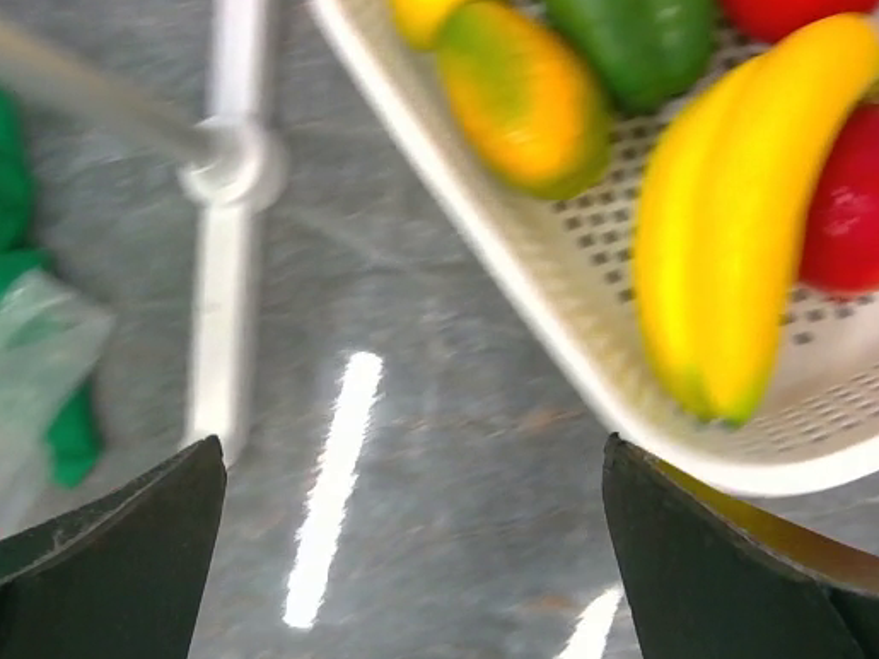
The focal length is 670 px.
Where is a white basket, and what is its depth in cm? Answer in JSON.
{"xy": [873, 376], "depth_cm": 29.5}
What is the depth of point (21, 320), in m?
0.43
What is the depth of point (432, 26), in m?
0.34
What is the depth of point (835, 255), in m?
0.26
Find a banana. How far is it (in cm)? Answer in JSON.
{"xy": [736, 166], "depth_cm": 24.7}
